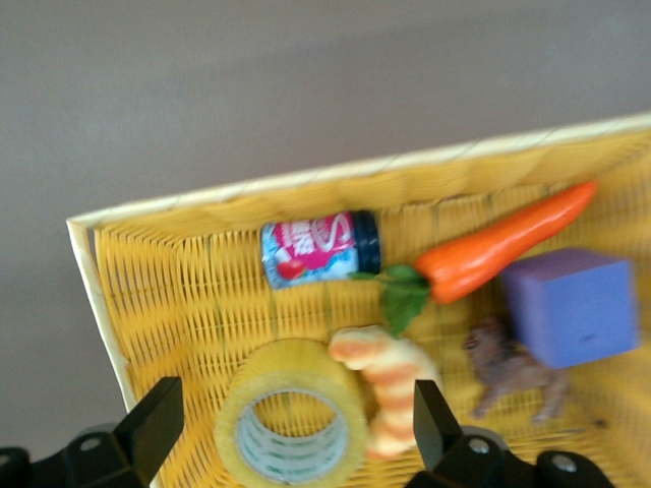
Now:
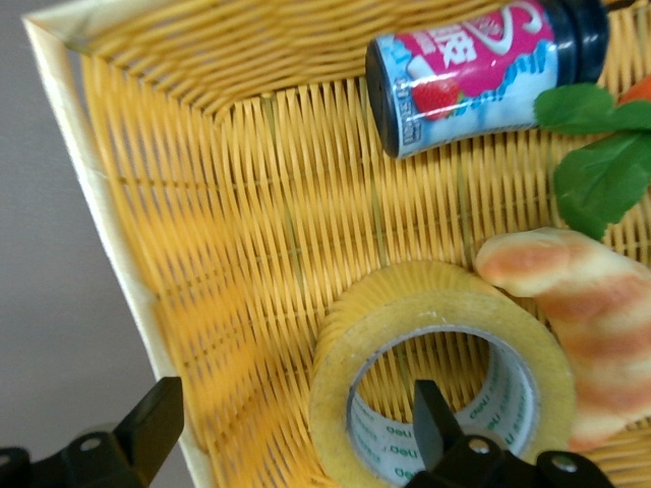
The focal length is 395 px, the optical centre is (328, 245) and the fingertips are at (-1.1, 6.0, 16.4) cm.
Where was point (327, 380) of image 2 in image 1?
[226, 414]
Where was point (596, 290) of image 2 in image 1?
[388, 371]
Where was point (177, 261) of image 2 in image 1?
[143, 336]
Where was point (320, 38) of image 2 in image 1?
[235, 218]
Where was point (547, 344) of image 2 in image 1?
[350, 403]
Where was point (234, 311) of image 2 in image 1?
[178, 361]
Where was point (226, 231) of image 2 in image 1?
[176, 312]
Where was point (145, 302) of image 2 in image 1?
[122, 365]
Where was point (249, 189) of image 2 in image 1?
[193, 288]
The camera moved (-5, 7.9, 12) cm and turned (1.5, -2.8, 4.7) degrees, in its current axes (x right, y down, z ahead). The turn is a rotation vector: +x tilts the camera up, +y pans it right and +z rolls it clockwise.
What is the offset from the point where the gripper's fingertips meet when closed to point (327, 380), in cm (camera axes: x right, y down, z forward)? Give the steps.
Match in image 1: (226, 414)
Lens distortion: small
Without the rotation = (226, 414) rotated by (-1.5, 2.8, -4.7) degrees = (260, 432)
Parallax in x = 260 - 327 = -67 px
Pixels from centre = 260 - 328 = -68 px
Depth = (focal length × move right - pixels from centre × move ahead) / parallax = (395 × (-5) - (-68) × 12) / (-67) = (-1975 - (-816)) / (-67) = -1159 / (-67) = 17.3 cm
Right of the camera = (x - centre x) × depth / focal length = (327 - 328) × 17.3 / 395 = 0.0 cm
Down from the camera = (y - centre y) × depth / focal length = (380 - 245) × 17.3 / 395 = 5.9 cm
From the fingertips = (right, down, depth) - fingertips = (0.0, 5.9, 17.3) - (-1.1, 6.0, 16.4) = (1.1, -0.1, 0.9) cm
Between the fingers? maybe
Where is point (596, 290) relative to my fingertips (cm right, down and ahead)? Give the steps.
Match in image 1: (388, 371)
Lens distortion: small
Without the rotation = (388, 371) rotated by (-1.5, 2.8, -4.7) degrees = (419, 377)
Parallax in x = 419 - 596 = -177 px
Pixels from centre = 419 - 328 = 91 px
Depth = (focal length × move right - pixels from centre × move ahead) / parallax = (395 × (-5) - 91 × 12) / (-177) = (-1975 - 1092) / (-177) = -3067 / (-177) = 17.3 cm
Right of the camera ≈ 11.9 cm
Down from the camera ≈ 2.0 cm
From the fingertips = (right, down, depth) - fingertips = (11.9, 2.0, 17.3) - (-1.1, 6.0, 16.4) = (13.0, -4.0, 0.9) cm
Between the fingers? no
